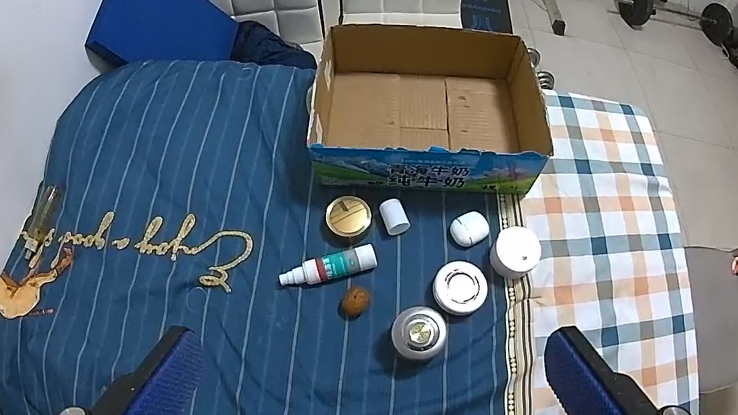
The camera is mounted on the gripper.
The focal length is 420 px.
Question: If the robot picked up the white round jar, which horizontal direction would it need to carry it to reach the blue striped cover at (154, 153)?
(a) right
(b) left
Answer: (b)

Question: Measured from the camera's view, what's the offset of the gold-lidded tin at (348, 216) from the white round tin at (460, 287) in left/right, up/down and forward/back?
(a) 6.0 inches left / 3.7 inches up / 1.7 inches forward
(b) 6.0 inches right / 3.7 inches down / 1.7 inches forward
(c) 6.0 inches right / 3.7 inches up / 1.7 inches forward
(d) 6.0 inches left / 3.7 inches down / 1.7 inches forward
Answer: (a)

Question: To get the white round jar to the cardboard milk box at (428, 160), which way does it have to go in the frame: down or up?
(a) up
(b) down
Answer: (a)

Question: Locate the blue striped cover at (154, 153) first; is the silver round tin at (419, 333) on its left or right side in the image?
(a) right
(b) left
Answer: (a)

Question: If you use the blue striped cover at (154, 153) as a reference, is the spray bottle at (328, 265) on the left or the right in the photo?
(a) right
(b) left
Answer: (a)

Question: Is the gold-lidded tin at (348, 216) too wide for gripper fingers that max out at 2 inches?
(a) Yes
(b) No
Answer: (a)

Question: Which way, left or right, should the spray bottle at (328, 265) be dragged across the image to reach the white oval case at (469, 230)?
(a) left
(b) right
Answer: (b)

